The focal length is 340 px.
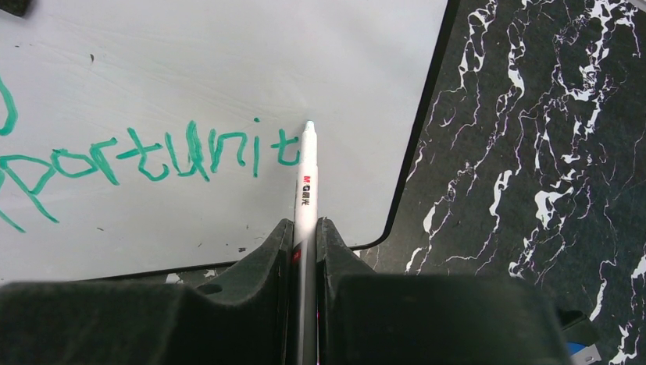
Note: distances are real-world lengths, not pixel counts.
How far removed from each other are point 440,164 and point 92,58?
289mm

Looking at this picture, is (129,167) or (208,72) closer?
(208,72)

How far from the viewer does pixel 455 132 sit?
34.2 centimetres

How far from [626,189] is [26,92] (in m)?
0.51

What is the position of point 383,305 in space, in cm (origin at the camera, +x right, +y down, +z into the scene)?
(0.6, 1.2, 3.2)

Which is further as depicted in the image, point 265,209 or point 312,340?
point 265,209

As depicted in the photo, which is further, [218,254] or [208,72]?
[218,254]

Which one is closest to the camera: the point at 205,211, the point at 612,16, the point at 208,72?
the point at 208,72

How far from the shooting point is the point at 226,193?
0.692 feet

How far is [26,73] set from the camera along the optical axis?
0.463 feet

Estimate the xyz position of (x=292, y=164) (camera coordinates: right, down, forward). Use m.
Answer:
(-0.018, -0.011, 0.202)

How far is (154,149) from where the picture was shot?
17.9cm

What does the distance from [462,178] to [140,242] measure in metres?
0.29

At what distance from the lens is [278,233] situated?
0.407ft

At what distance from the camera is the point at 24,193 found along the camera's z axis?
7.20 inches

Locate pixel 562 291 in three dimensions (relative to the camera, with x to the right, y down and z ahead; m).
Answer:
(0.238, 0.109, 0.332)

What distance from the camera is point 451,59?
0.35 metres

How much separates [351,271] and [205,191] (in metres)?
0.14

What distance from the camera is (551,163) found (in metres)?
0.35

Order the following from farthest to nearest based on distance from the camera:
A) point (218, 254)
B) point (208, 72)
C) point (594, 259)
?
1. point (594, 259)
2. point (218, 254)
3. point (208, 72)

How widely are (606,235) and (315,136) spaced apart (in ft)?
1.18

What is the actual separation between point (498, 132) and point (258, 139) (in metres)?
0.27

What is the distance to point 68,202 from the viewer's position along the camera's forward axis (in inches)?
7.60
